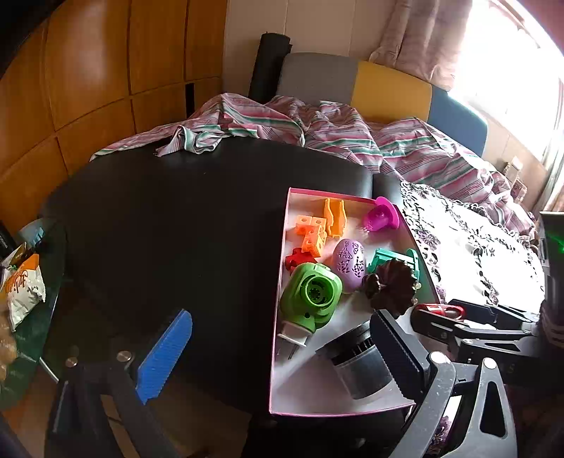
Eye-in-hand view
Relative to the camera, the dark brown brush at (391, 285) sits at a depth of 188mm.
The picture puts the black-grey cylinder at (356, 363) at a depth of 140mm.
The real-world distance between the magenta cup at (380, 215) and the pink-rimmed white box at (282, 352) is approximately 231mm.
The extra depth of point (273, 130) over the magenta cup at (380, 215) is 318mm.
